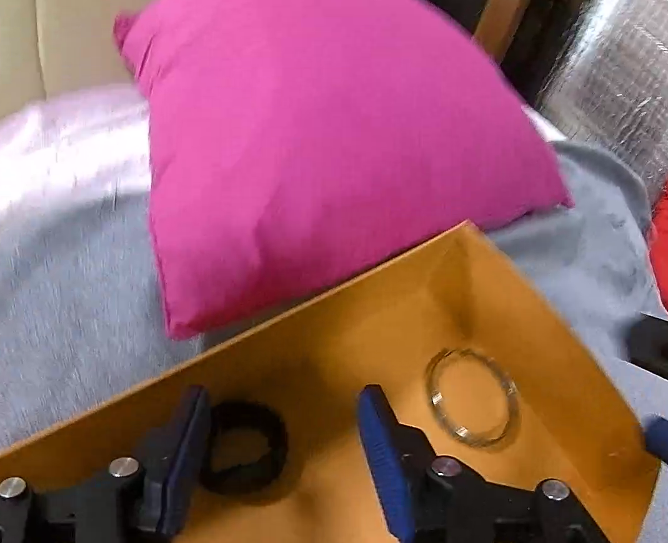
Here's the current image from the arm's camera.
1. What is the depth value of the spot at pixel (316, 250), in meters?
0.19 meters.
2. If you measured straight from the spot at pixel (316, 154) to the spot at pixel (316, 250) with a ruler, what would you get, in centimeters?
Close to 5 centimeters.
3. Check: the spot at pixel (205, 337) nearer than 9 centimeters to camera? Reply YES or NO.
NO
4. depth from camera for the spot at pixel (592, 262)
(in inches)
That's 15 inches.
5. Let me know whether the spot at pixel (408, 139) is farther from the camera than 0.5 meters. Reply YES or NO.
NO
